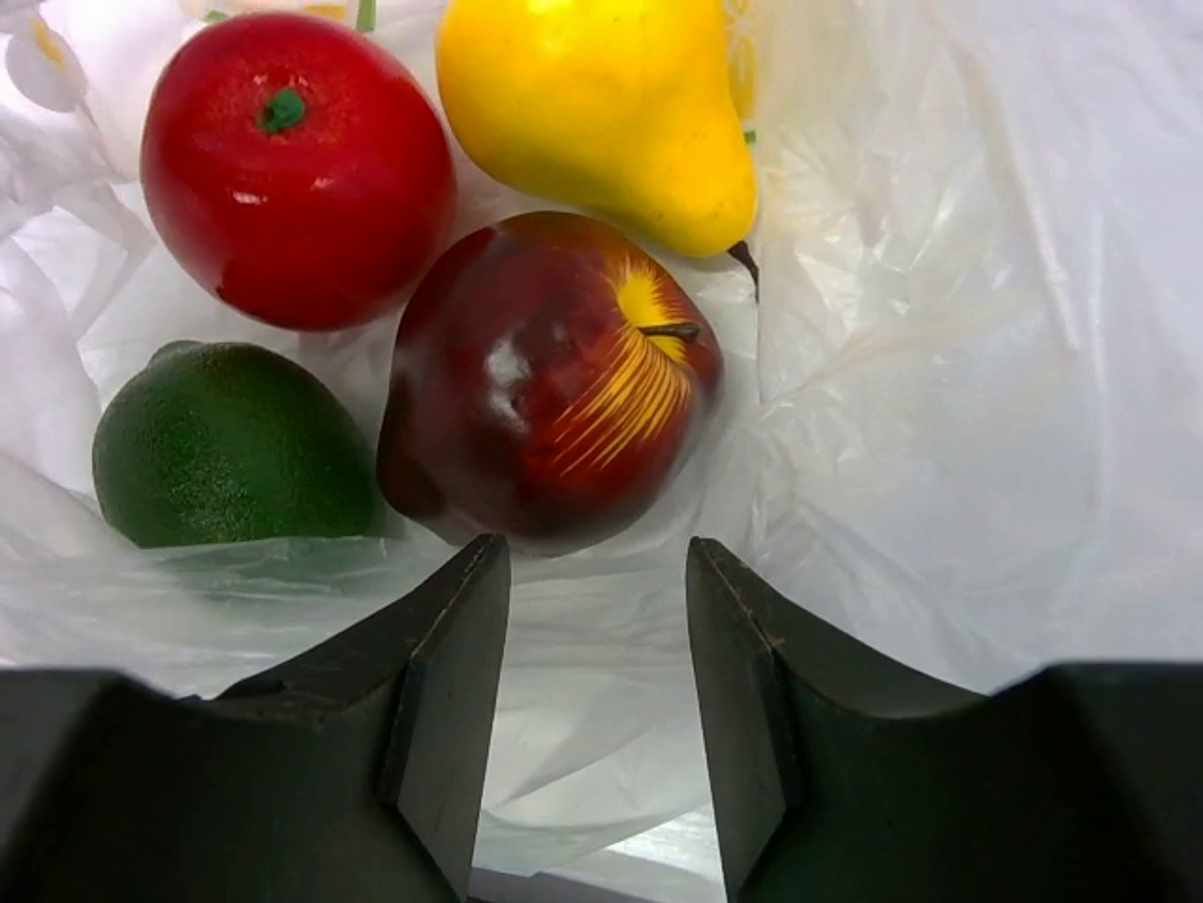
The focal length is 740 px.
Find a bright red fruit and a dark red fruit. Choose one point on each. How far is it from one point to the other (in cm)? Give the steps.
Bright red fruit: at (292, 170), depth ≈ 16.1 cm
Dark red fruit: at (544, 377), depth ≈ 14.9 cm
Offset across the image ≈ 7.3 cm
Depth offset = 16.1 - 14.9 = 1.2 cm
Straight-line distance = sqrt(offset across the image^2 + depth offset^2) = sqrt(7.3^2 + 1.2^2) = 7.4 cm
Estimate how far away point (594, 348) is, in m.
0.152
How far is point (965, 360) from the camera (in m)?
0.191
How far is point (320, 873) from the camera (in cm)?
6.2
